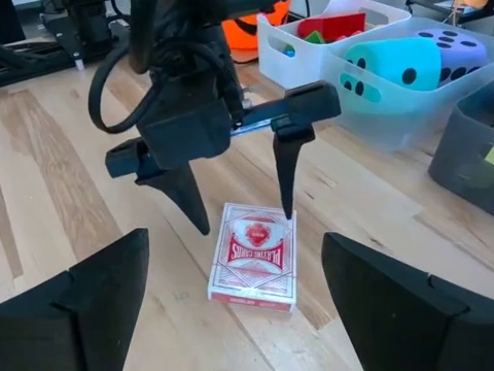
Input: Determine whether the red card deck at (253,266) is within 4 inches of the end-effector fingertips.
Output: no
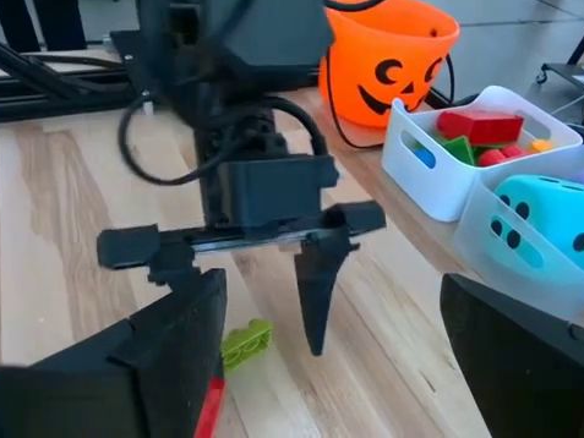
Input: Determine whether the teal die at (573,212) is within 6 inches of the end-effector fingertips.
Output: no
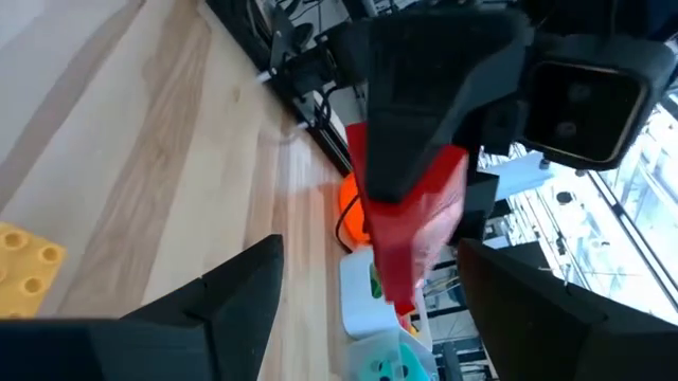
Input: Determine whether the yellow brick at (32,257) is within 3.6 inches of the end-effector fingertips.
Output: no
